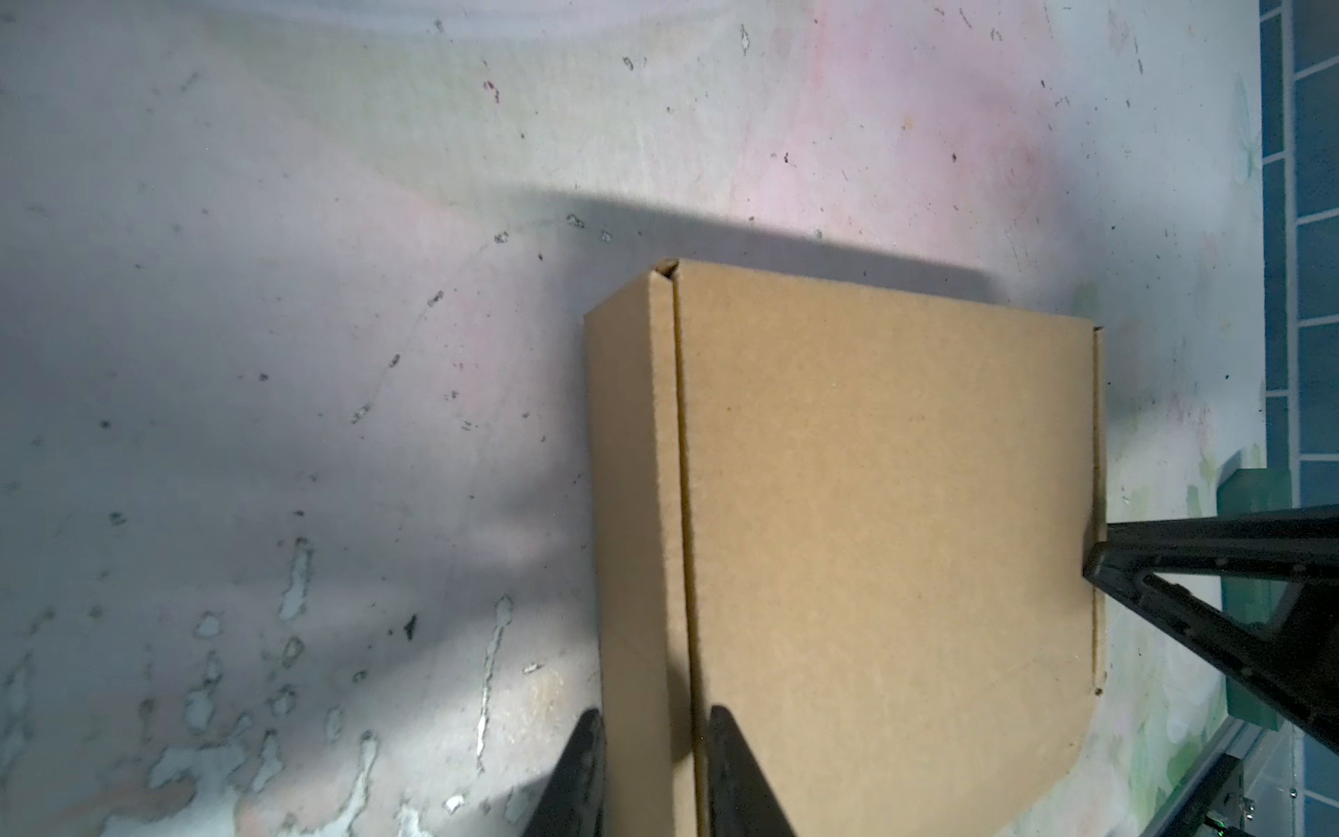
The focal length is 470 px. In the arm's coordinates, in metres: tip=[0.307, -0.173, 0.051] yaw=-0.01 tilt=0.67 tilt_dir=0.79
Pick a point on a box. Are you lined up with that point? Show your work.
Box: at (870, 507)
Going straight down, the gripper lands at: (572, 651)
Offset right in the image ~ 0.069 m
Offset up in the image ~ 0.038 m
Image right, in the arm's axes = (cos(yaw), sin(yaw)) = (cos(-0.01), sin(-0.01)) = (1.000, -0.010)
Image up, in the arm's axes = (-sin(yaw), cos(yaw)) = (0.010, 1.000)
Move = offset right * image right + offset up * image up = 0.069 * (1.000, -0.010) + 0.038 * (0.010, 1.000) = (0.069, 0.037) m
Target = tip + move = (0.307, -0.173) + (0.069, 0.037) = (0.376, -0.136) m
Length of the move = sqrt(0.069**2 + 0.037**2) = 0.078 m
Lined up (within 0.02 m)? 0.078 >= 0.02, so no
